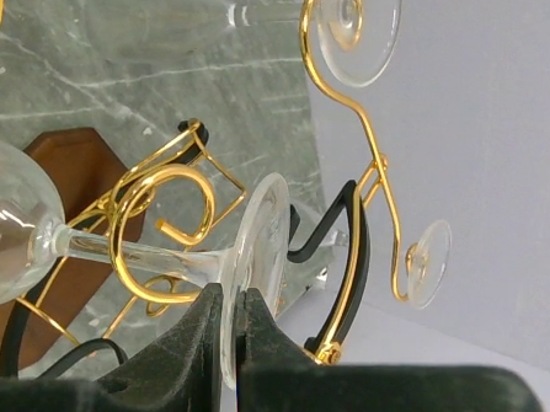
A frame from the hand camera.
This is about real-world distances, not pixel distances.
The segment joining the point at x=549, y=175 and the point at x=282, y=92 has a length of 312 mm.
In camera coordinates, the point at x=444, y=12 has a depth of 497 mm.
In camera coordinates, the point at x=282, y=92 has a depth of 615 mm.
